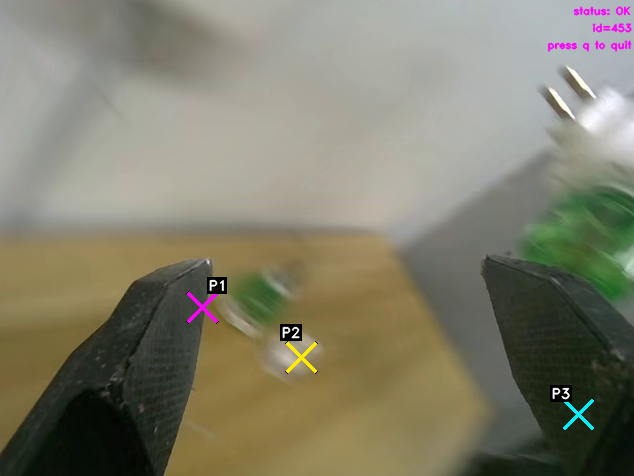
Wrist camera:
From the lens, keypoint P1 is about 3.8 in away.
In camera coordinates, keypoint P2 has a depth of 15.1 in.
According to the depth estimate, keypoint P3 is 2.6 in from the camera.
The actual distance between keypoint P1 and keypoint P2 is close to 11.9 in.
